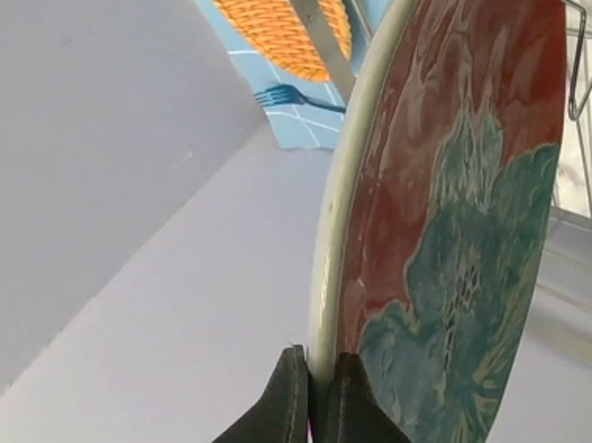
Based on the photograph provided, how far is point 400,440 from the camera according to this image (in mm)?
84

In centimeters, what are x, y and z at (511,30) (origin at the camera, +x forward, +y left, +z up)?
(16.7, -5.9, 5.2)

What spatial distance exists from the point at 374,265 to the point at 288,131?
584 millimetres

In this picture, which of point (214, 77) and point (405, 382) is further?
point (214, 77)

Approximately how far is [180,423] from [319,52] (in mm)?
364

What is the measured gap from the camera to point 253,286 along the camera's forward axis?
61.1cm

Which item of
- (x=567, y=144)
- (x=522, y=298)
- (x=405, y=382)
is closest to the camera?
(x=405, y=382)

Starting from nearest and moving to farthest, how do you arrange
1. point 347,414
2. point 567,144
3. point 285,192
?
1. point 347,414
2. point 567,144
3. point 285,192

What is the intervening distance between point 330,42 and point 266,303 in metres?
0.320

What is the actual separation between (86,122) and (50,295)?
188 millimetres

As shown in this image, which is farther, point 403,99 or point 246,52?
point 246,52

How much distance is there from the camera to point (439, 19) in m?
0.133

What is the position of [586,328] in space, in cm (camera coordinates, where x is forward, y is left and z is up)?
(42.7, -21.4, -7.8)

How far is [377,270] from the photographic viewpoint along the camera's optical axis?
0.455ft

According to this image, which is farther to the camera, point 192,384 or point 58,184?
point 58,184

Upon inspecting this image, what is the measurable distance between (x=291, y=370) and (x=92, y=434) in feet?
1.714

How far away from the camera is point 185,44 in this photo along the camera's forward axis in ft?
2.268

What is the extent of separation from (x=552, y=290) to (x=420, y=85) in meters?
0.372

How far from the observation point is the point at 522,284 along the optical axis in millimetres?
215

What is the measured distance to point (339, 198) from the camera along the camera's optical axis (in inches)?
4.49

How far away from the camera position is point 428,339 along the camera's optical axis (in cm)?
16.7

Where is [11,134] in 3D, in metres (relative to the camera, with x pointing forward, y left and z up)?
(0.606, 0.264, 0.079)

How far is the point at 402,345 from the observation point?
0.509 feet
